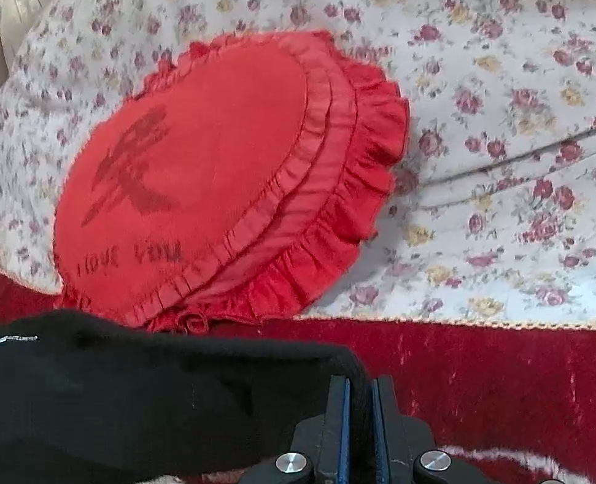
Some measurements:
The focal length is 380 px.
What is the true 3D distance from the spot at x=248, y=438 to the spot at x=44, y=243? (in cm) A rough figure will do. Write numbers in words. -> fifty-eight centimetres
Looking at this photo, is the spot at x=323, y=66 or the spot at x=248, y=438 farther from where the picture was taken? -> the spot at x=323, y=66
what depth is the spot at x=171, y=302 at
(in cm) A rough figure will do. Write numbers in words. -> twenty-nine centimetres
What's the 3D distance the spot at x=134, y=200 to the spot at x=171, y=302? (in cm) A rough figure will do. Write numbers in words. -> ten centimetres
Tell me how far it is between the spot at x=541, y=359 and the spot at x=310, y=238. (in cm) A rough figure will do. Write numbers in words. -> nineteen centimetres
